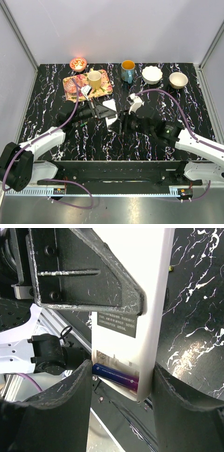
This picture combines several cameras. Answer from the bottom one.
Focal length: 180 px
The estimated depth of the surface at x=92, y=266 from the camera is 111 mm.
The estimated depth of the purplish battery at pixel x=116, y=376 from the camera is 131 mm.
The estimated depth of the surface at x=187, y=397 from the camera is 73 mm.
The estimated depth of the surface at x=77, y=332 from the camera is 568 mm.
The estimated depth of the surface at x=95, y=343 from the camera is 143 mm.
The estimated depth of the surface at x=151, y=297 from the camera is 97 mm.
